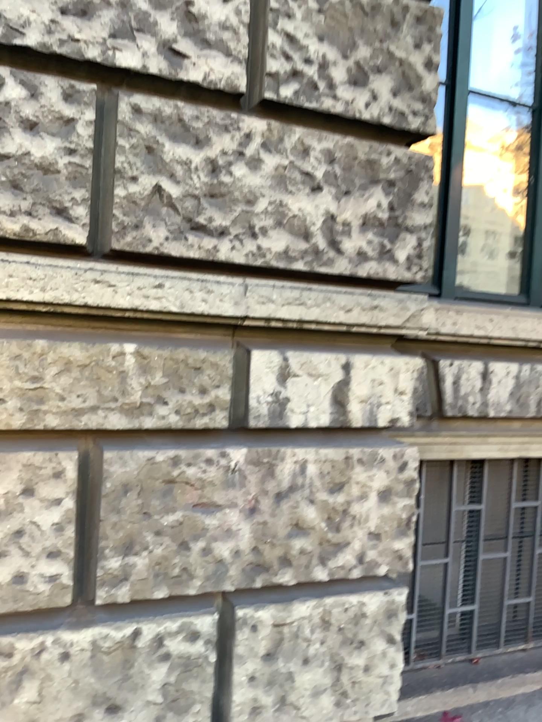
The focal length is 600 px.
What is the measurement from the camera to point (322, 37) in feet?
6.34

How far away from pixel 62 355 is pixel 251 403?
1.92 feet

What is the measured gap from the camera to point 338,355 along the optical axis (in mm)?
2021

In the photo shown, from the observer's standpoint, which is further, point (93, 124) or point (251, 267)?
point (251, 267)

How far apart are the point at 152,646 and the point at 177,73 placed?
1.69 meters

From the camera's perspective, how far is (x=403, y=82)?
204 centimetres

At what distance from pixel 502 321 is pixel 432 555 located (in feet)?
3.72

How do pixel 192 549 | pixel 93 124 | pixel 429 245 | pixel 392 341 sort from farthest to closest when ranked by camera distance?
pixel 392 341 → pixel 429 245 → pixel 192 549 → pixel 93 124

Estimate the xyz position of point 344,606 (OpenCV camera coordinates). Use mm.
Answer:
(253, 862, 2053)

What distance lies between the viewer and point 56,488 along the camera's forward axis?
1.66 m

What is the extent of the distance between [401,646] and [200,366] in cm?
161

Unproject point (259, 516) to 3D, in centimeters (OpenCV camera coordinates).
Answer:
(-3, 52, 192)

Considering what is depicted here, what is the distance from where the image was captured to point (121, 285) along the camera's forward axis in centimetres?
168

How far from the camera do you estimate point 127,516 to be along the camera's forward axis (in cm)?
176

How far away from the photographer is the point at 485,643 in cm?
293

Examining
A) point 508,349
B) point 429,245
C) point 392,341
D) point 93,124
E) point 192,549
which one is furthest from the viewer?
point 508,349

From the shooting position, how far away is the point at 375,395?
2.06 meters

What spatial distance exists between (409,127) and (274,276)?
720 mm

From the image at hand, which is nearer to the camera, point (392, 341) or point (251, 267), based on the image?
point (251, 267)

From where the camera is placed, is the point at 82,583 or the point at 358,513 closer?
the point at 82,583

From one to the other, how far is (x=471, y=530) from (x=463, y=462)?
0.35m

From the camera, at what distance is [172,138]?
177 cm

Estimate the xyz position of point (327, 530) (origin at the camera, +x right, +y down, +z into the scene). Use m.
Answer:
(0.19, 0.59, 2.01)
